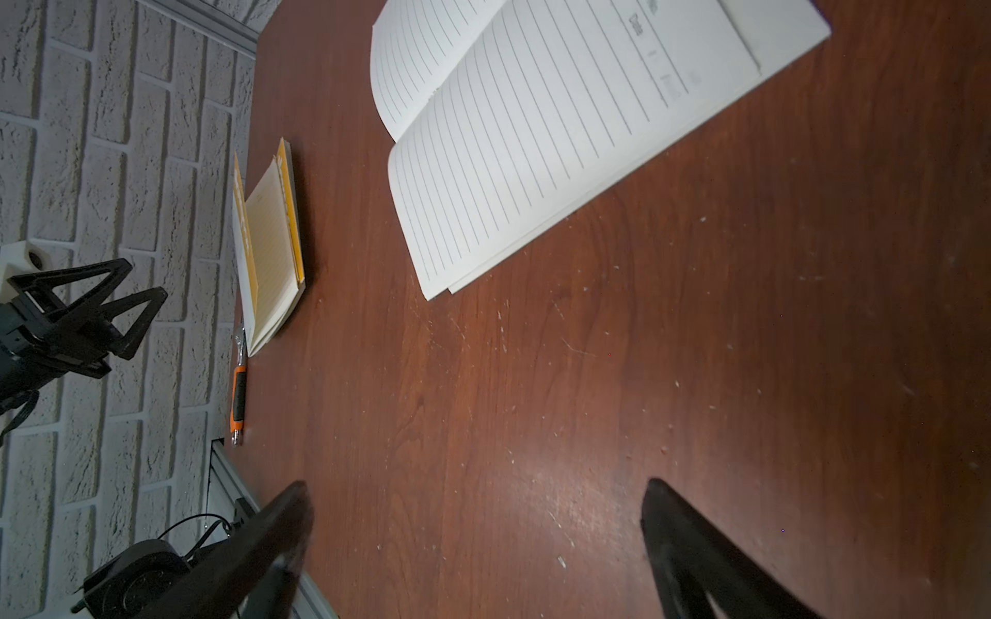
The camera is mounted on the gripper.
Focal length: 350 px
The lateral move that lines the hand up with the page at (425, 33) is 4.5 centimeters left.
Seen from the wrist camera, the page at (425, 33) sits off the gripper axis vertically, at 14.2 centimeters up.
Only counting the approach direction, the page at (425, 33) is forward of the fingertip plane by 25.6 centimeters.
